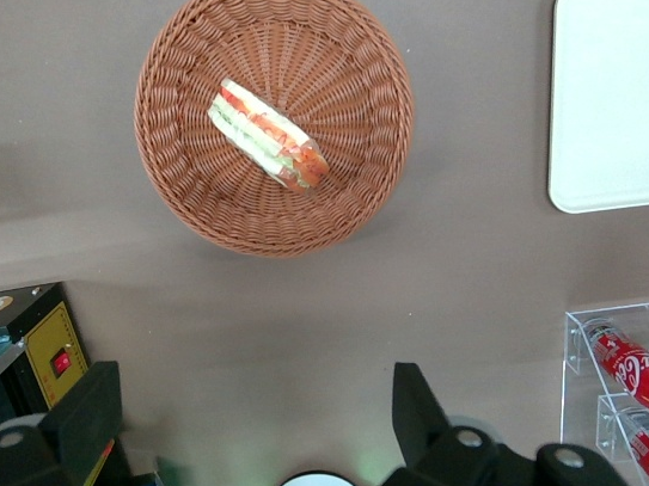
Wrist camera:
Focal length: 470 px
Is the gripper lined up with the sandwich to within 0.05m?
no
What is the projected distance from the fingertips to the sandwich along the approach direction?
0.300m
